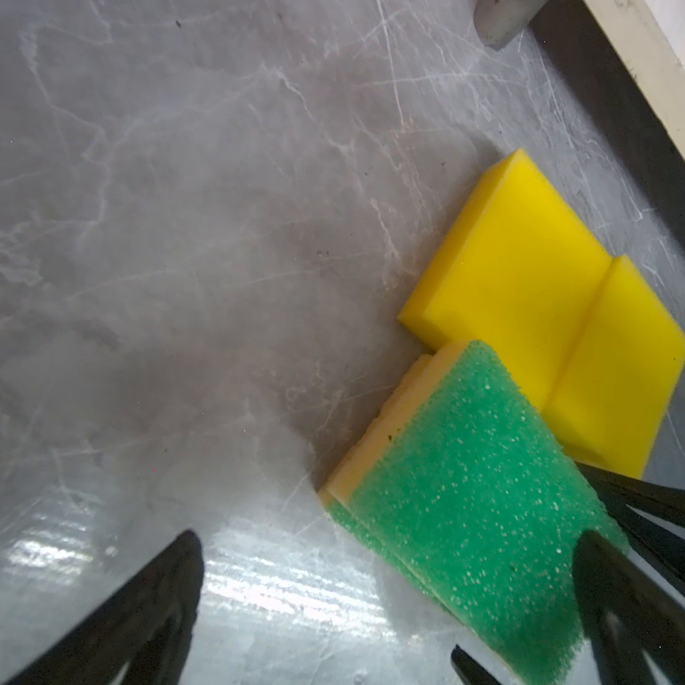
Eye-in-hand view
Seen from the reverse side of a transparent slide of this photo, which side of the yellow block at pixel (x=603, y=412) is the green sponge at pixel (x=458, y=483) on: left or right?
right
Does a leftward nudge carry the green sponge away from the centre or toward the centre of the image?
toward the centre
